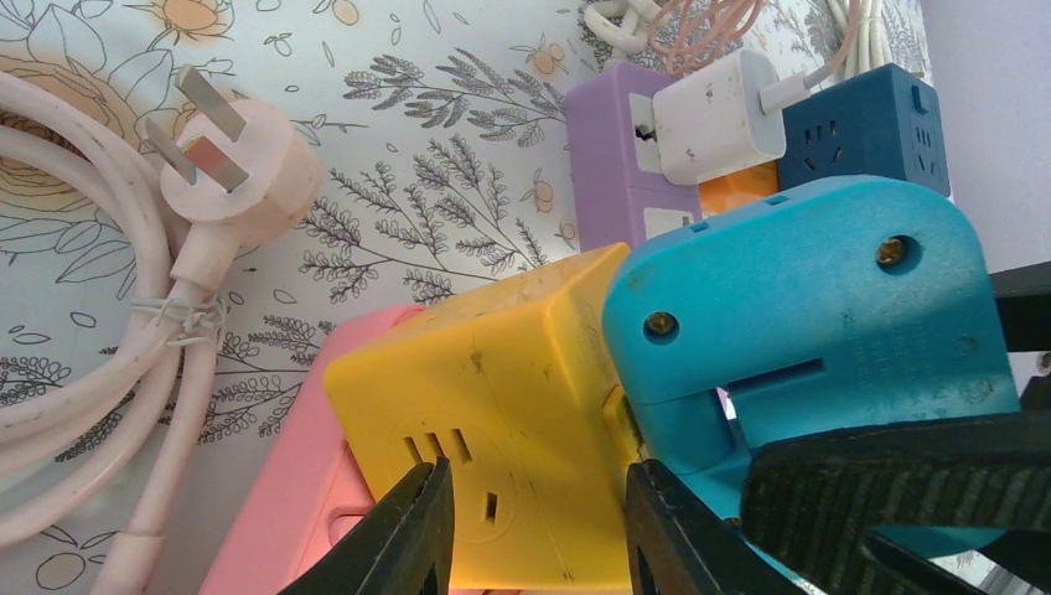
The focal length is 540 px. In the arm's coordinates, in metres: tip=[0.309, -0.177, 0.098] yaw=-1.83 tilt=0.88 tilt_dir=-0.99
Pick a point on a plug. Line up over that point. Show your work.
Plug: at (242, 203)
Going straight down, the gripper lands at: (525, 487)
Error right in the picture: about -0.041 m
Error up in the picture: about 0.062 m
Picture right, in the arm's axes = (cos(yaw), sin(yaw)) = (cos(-1.83), sin(-1.83)) = (-0.256, -0.967)
Picture up, in the arm's axes = (-sin(yaw), cos(yaw)) = (0.967, -0.256)
Move = error right * picture right + error up * picture up = -0.041 * (-0.256, -0.967) + 0.062 * (0.967, -0.256) = (0.070, 0.024) m
New position = tip + move = (0.309, -0.177) + (0.070, 0.024) = (0.379, -0.153) m
Length of the move = sqrt(0.070^2 + 0.024^2) = 0.074 m
Already lined up (within 0.02 m)? 0.074 >= 0.02, so no
